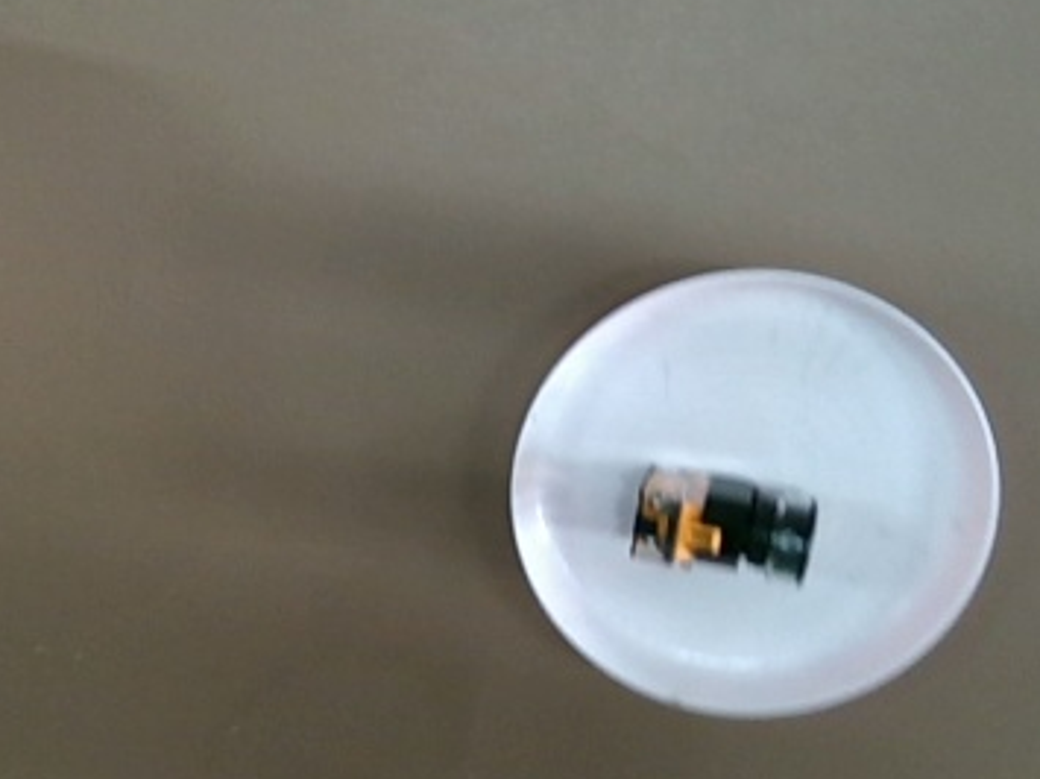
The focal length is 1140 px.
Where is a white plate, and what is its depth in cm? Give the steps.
Position in the image: (786, 379)
Edges: (514, 493), (997, 493)
Apparent size = 997 - 514 = 483 px
True size: about 18.5 cm
Distance = focal length * true size / apparent size = 1140 * 18.5 / 483 = 43.7 cm
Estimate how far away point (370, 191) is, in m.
0.460
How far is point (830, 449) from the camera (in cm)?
45.1
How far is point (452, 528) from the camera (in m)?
0.495
